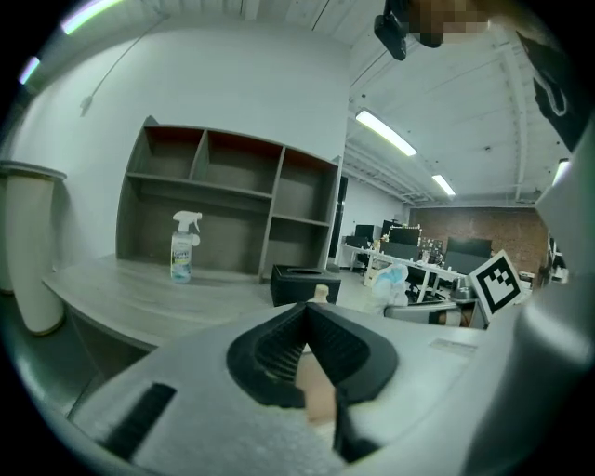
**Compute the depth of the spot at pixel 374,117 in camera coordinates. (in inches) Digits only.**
48.0

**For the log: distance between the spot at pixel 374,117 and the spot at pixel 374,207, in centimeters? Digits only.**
301.7

